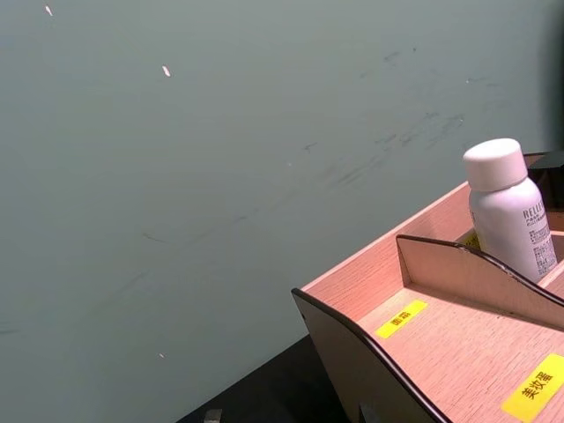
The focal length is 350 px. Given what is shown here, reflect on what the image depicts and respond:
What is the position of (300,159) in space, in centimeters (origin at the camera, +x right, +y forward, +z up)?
(2.1, 42.8, 5.7)

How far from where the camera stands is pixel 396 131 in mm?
462

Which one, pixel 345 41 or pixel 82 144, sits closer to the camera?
pixel 82 144

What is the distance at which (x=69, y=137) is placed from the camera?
0.350m

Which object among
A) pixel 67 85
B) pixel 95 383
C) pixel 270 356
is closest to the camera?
pixel 67 85

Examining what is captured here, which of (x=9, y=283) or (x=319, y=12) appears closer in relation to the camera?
(x=9, y=283)

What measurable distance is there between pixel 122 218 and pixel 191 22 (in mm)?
223

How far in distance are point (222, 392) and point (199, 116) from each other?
32.9cm

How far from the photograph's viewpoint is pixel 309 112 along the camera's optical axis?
0.422 m

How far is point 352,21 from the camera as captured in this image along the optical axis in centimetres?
42.2

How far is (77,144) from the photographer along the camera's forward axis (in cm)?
35.3

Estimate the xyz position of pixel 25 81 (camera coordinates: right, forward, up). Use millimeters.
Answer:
(-249, 332, 120)

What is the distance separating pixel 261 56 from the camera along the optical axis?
1.297 feet

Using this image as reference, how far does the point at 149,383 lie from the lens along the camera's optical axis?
0.412 metres

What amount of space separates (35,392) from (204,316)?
0.192m

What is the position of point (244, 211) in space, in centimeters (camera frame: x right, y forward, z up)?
(-4.6, 41.6, -0.6)

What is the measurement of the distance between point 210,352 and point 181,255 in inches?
5.18

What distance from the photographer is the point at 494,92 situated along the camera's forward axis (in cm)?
50.4

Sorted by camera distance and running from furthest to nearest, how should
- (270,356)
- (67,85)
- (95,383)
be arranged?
(270,356) → (95,383) → (67,85)

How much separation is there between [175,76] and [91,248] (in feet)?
0.678

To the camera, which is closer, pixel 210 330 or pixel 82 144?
pixel 82 144

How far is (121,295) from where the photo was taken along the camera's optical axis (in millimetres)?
387

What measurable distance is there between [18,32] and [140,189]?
0.182 m
